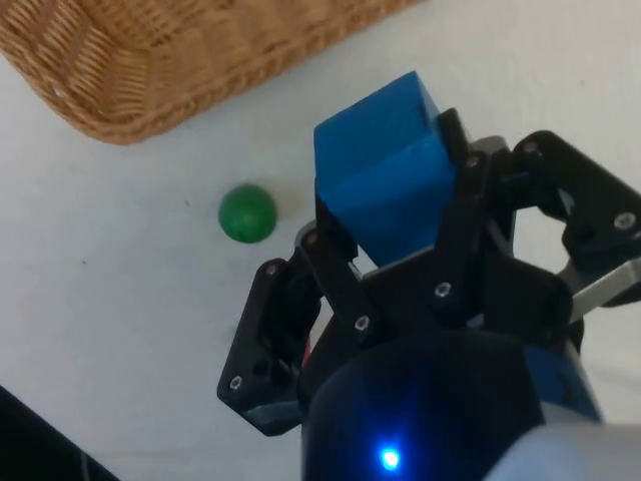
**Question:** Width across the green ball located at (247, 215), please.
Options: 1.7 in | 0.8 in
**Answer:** 1.7 in

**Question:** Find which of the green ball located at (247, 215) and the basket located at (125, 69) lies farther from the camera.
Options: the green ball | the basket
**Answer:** the green ball

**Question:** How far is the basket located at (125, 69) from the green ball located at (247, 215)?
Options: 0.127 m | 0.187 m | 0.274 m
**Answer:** 0.127 m

